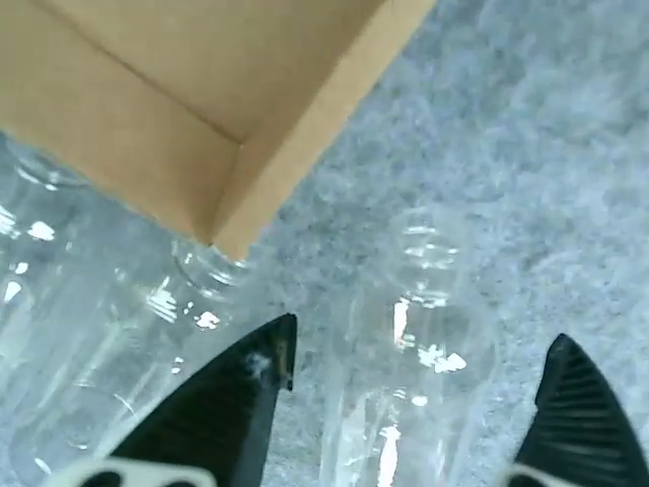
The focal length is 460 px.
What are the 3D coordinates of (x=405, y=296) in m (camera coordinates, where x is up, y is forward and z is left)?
(-0.015, 0.132, -0.020)

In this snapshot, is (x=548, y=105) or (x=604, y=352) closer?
(x=548, y=105)

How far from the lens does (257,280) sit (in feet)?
0.441

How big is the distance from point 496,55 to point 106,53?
8.5 centimetres

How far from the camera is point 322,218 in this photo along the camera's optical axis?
0.122 meters

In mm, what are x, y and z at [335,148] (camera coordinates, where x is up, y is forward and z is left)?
(23, 112, 0)

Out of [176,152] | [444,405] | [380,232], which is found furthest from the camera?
[444,405]

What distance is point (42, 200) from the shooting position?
0.421ft

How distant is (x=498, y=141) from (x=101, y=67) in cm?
8.9

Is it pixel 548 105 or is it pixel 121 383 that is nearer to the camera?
pixel 548 105

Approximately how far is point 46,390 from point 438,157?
0.538ft

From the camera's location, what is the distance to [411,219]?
12.0 centimetres

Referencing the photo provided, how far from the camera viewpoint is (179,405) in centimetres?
8.9

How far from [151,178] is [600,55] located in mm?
94

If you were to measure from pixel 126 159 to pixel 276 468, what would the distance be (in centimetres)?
14.4

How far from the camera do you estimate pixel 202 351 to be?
0.499ft

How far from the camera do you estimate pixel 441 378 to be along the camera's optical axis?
0.483ft

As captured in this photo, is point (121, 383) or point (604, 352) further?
point (121, 383)

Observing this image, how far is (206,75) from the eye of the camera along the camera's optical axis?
103mm

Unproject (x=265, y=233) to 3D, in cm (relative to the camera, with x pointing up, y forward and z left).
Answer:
(0.3, 12.6, 2.0)

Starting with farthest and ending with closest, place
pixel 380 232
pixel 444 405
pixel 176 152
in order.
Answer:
pixel 444 405
pixel 380 232
pixel 176 152

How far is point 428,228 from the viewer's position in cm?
12.0

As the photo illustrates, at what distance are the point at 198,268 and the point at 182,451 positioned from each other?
6.4cm
